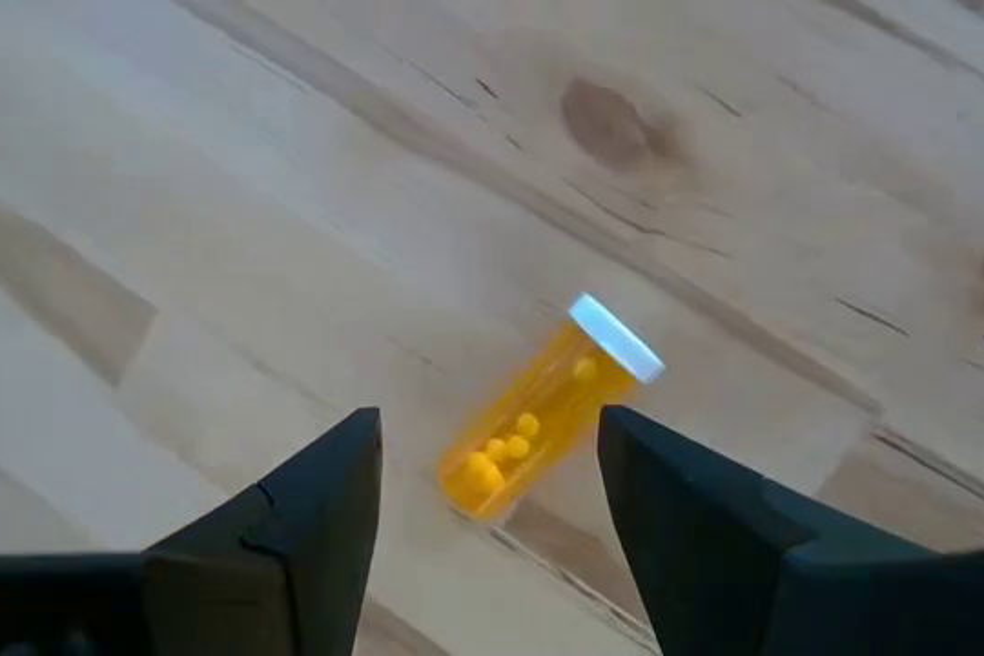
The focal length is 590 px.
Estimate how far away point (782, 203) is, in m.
0.149
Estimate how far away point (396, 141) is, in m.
0.166
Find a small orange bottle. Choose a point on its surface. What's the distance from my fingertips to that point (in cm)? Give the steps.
Where the fingertips would meet: at (502, 431), depth ≈ 10.9 cm
Small orange bottle: at (551, 410), depth ≈ 16.5 cm
Forward = object depth − fingertip depth = 16.5 − 10.9 = 5.6 cm
Right of the fingertips ≈ 1.9 cm
Down from the fingertips ≈ 0.4 cm
Straight-line distance = √(forward² + right² + down²) = √(5.6² + 1.9² + 0.4²) = 5.9 cm
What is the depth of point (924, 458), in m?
0.149
